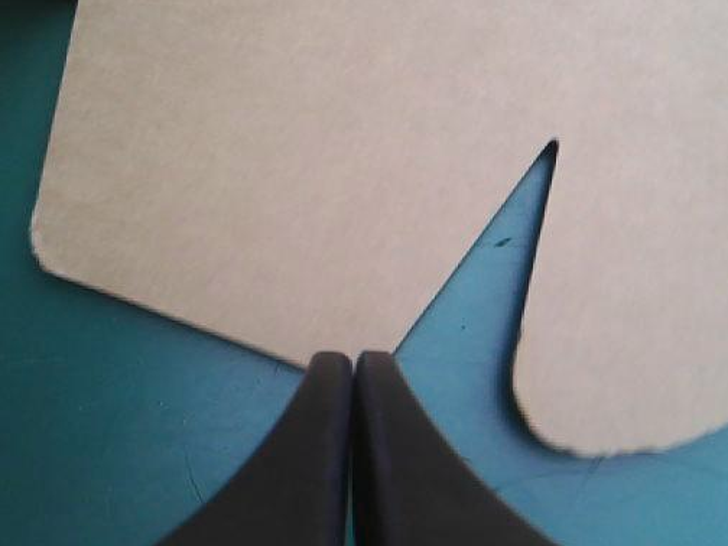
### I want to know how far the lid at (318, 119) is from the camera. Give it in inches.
9.6 inches

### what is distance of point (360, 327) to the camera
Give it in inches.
8.8 inches

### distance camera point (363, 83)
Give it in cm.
24.7 centimetres

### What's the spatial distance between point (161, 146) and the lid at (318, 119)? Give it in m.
0.054 metres

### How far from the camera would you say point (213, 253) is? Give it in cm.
22.9 centimetres

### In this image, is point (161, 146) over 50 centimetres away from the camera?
no

